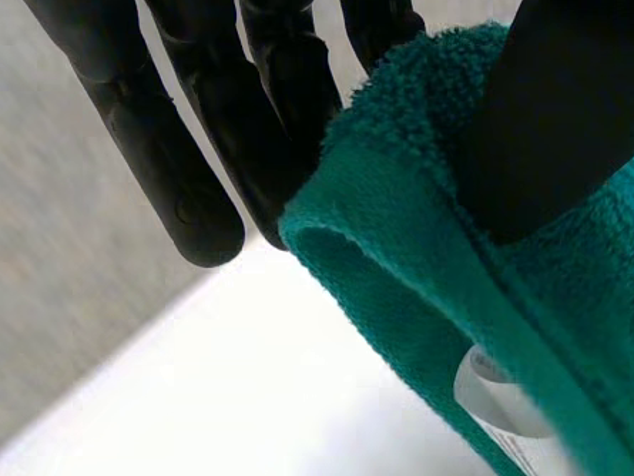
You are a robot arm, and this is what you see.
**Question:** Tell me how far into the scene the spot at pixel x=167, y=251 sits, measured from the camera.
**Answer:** Around 67.5 centimetres.

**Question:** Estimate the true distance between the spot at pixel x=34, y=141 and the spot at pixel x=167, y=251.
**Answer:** Around 17.9 centimetres.

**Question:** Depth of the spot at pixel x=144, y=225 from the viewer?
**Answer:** Around 66.2 centimetres.

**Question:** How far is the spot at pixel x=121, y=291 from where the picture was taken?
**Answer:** Around 66.3 centimetres.

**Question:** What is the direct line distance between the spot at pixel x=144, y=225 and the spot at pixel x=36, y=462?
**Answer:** Around 26.6 centimetres.

